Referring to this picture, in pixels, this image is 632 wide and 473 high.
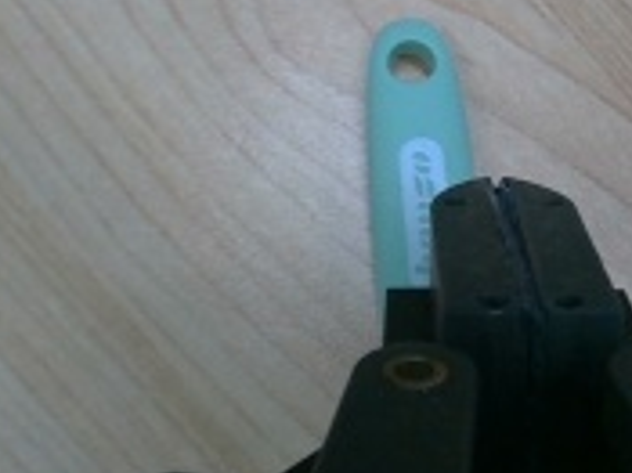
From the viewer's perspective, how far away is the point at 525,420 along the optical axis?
0.079 metres

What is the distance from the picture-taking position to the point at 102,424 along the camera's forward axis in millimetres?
129

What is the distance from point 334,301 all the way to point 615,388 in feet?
0.217

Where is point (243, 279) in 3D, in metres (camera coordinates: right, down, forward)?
(-0.011, 0.007, 0.131)

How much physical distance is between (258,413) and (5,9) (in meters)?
0.082

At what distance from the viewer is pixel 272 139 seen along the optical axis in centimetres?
13.5

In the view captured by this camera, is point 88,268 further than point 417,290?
Yes

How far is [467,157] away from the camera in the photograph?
0.422ft

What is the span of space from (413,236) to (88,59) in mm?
65

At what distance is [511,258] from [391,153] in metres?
0.045

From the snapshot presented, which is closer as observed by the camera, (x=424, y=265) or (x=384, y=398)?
(x=384, y=398)

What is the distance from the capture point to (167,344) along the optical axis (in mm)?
130

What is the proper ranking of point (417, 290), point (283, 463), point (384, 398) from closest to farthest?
point (384, 398) < point (417, 290) < point (283, 463)

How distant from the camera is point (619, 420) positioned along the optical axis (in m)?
0.067

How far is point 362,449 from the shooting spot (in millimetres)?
62

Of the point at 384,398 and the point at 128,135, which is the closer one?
the point at 384,398

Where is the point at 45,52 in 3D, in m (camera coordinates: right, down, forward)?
(-0.046, -0.032, 0.141)

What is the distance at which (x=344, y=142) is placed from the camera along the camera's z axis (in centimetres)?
13.4

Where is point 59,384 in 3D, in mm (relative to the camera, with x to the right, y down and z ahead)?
(-39, 23, 130)

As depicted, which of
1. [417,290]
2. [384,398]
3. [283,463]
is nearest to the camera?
[384,398]

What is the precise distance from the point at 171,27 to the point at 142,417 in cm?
6.6

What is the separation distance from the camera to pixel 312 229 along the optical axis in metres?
0.131

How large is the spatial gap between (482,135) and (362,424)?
78 millimetres
